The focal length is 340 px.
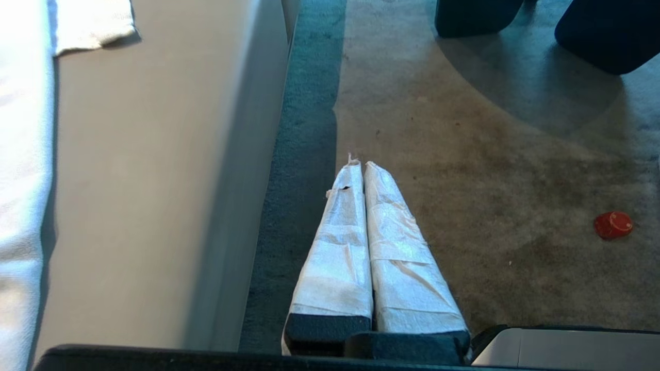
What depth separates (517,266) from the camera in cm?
73.0

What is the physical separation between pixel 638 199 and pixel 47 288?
1.11 m

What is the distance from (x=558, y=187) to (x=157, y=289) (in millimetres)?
882

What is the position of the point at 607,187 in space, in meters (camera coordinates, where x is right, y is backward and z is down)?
(0.677, -0.808, -0.017)

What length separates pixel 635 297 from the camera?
0.70 meters

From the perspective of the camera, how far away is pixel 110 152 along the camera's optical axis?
0.34 m

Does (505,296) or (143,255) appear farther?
(505,296)

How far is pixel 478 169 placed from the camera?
0.83 m

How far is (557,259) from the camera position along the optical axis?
2.412ft

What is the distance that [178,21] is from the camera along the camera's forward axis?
1.419 ft

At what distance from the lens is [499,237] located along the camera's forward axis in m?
0.76

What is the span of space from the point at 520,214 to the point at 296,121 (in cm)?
60.3

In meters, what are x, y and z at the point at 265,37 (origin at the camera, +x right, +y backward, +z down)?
(-0.102, -0.518, -0.244)

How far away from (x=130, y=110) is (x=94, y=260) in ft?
0.55

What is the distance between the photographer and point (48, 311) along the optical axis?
0.28 meters

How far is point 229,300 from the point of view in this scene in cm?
40.1

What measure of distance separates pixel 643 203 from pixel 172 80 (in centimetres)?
102.4

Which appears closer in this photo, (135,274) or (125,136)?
(135,274)

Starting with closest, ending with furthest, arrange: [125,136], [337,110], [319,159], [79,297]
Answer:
[79,297] < [125,136] < [319,159] < [337,110]

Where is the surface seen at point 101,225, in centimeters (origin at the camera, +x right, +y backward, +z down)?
(-21.6, -31.3, 3.0)

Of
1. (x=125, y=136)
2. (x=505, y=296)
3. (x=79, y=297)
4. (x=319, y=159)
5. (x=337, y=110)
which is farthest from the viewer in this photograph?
(x=337, y=110)

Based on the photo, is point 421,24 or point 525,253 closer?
point 525,253

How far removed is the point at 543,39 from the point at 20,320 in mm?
1328
